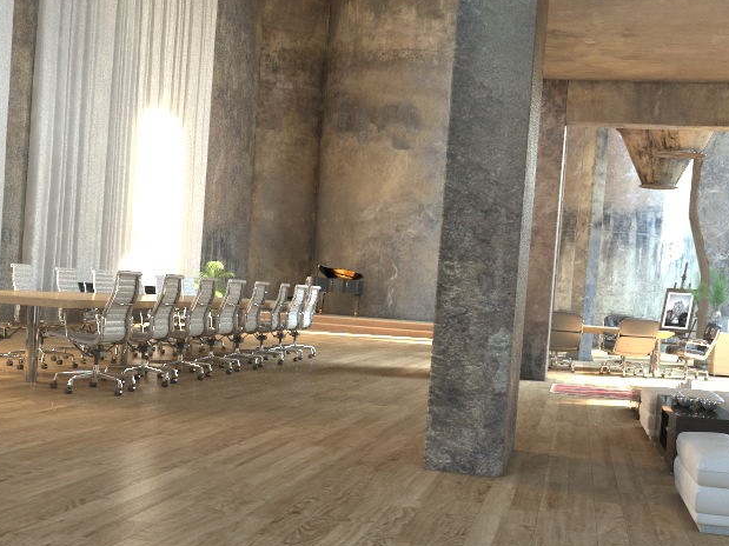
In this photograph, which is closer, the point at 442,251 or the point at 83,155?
the point at 442,251

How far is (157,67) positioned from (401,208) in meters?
8.28

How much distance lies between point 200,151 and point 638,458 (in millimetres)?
18529

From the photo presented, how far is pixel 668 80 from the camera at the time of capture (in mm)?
12983

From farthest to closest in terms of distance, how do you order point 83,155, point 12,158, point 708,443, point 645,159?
1. point 645,159
2. point 83,155
3. point 12,158
4. point 708,443

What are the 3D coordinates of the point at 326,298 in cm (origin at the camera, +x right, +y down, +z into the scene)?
(-103, 71, 2835)

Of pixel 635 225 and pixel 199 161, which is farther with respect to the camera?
pixel 635 225

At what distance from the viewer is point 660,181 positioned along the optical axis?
21.9 m

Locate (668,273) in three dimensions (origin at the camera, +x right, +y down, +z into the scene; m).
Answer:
(7.72, 0.03, 26.41)

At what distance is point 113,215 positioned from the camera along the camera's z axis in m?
19.7

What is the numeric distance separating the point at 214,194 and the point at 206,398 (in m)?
17.4

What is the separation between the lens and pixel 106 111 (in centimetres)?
1928

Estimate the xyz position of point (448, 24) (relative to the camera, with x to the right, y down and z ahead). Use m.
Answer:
(2.18, -6.47, 27.52)

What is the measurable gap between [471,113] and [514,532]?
248 centimetres

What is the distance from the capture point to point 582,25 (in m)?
10.8

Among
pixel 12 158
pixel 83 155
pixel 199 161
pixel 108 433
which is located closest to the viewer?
pixel 108 433

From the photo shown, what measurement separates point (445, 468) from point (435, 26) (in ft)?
75.4

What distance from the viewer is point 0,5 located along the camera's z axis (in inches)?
619

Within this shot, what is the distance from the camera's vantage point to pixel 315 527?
418 centimetres

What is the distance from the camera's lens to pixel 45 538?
3.71 metres

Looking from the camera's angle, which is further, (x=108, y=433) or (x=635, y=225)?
(x=635, y=225)

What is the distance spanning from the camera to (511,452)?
6549 millimetres

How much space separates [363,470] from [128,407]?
8.70ft
